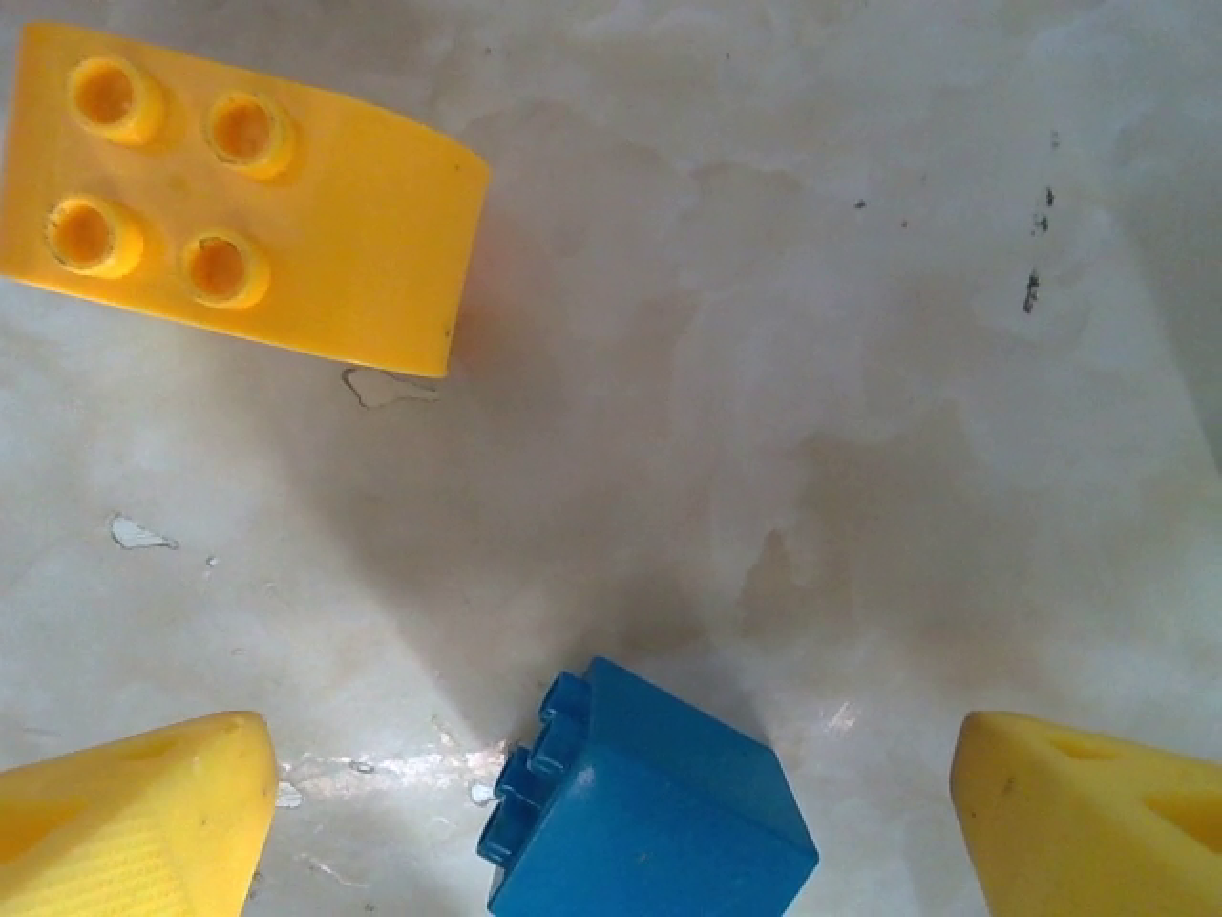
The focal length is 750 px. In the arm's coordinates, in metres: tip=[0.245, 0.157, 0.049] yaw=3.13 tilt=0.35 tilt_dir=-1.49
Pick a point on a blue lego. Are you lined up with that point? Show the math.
Blue lego: at (642, 810)
Going straight down, the gripper lands at: (621, 636)
Offset right in the picture ≈ 0.003 m
Offset up in the picture ≈ -0.015 m
Picture right, in the arm's axes = (cos(yaw), sin(yaw)) = (cos(3.13), sin(3.13)) = (-1.000, 0.012)
Picture up, in the arm's axes = (-sin(yaw), cos(yaw)) = (-0.012, -1.000)
Move = offset right · picture right + offset up · picture up = 0.003 · (-1.000, 0.012) + (-0.015) · (-0.012, -1.000) = (-0.003, 0.015) m
Target = tip + move = (0.245, 0.157) + (-0.003, 0.015) = (0.242, 0.172) m
Length of the move = √((-0.003)² + 0.015²) = 0.015 m
Lined up (within 0.02 m)? 0.015 < 0.02, so yes
